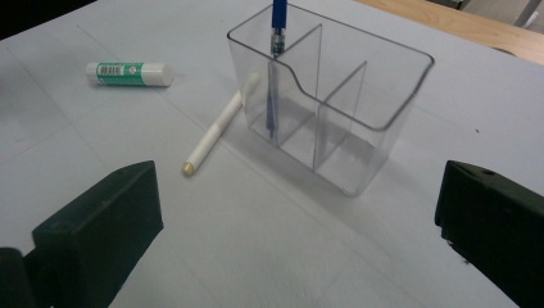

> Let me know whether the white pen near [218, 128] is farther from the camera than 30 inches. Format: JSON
{"estimate": false}
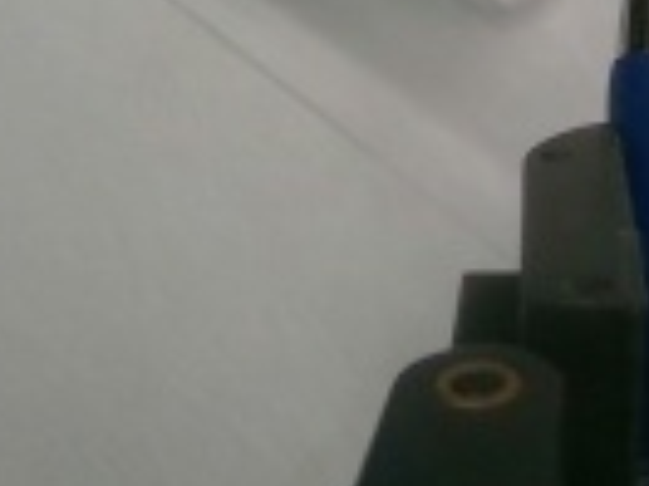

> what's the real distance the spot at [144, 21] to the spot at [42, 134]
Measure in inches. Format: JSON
{"estimate_in": 1.1}
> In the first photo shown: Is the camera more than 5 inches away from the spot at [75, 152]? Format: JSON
{"estimate": true}
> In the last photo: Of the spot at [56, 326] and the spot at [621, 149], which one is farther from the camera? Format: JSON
{"estimate": "spot at [56, 326]"}
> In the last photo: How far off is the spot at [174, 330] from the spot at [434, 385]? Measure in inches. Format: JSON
{"estimate_in": 5.0}
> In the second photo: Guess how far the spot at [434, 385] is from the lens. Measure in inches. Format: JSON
{"estimate_in": 2.8}
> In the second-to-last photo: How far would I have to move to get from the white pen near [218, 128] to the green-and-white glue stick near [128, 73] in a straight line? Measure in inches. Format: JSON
{"estimate_in": 5.3}
